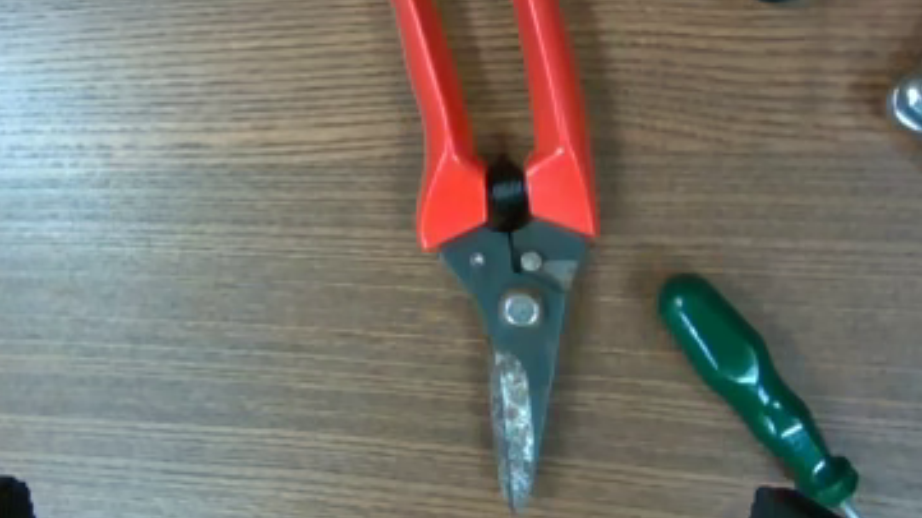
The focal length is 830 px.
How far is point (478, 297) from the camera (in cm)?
23.4
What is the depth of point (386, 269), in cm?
25.2
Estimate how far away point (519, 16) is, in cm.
22.9
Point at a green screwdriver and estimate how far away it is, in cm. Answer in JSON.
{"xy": [721, 345], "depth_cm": 22.0}
